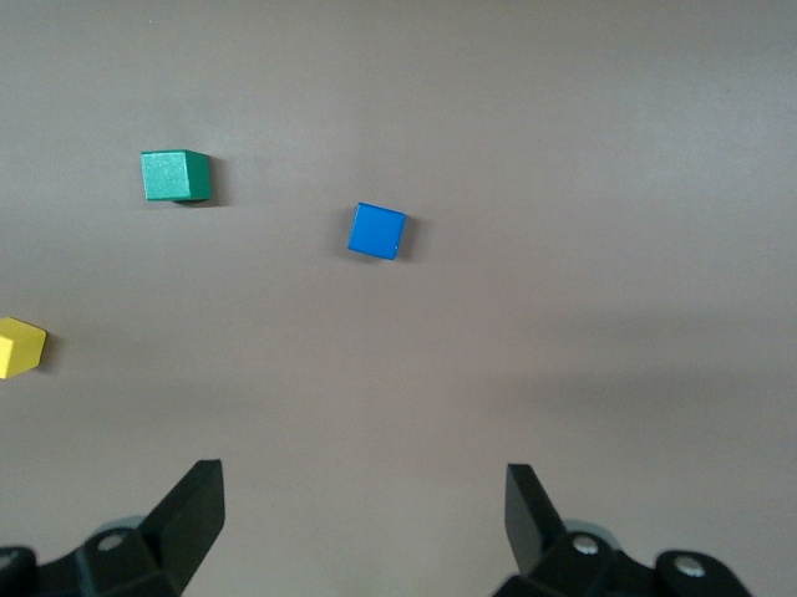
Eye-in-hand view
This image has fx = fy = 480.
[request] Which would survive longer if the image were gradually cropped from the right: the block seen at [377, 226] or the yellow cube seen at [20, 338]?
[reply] The yellow cube
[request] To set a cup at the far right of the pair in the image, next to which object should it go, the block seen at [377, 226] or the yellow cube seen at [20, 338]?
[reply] The block
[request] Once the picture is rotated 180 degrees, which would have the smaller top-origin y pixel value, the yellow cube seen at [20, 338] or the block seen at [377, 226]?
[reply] The yellow cube
